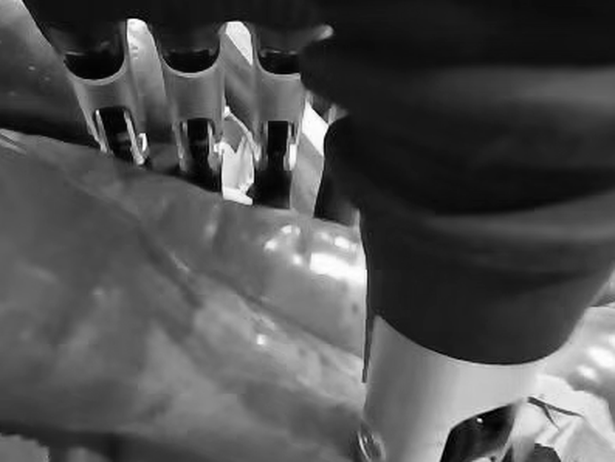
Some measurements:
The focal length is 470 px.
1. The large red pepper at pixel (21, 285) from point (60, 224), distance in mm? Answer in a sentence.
The actual distance between the large red pepper at pixel (21, 285) and point (60, 224) is close to 12 millimetres.
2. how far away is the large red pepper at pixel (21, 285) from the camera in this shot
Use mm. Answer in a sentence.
From the look of it, the large red pepper at pixel (21, 285) is 67 millimetres from the camera.
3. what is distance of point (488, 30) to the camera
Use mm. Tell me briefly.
The distance between the lens and point (488, 30) is 48 millimetres.
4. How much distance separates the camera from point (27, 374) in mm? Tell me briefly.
Point (27, 374) lies at roughly 66 millimetres from the camera.
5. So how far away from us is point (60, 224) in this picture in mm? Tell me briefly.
The distance between the lens and point (60, 224) is 74 millimetres.
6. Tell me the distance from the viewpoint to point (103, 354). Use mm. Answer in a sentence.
From the viewpoint of this photo, point (103, 354) is 73 millimetres away.
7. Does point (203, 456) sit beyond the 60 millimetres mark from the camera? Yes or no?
yes
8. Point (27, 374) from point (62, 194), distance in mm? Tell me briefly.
Point (27, 374) and point (62, 194) sit about 30 millimetres from each other.
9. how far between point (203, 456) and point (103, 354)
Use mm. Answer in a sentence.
The segment joining point (203, 456) and point (103, 354) has a length of 29 millimetres.
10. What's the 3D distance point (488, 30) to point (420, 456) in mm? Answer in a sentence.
A straight line from point (488, 30) to point (420, 456) would be 63 millimetres long.
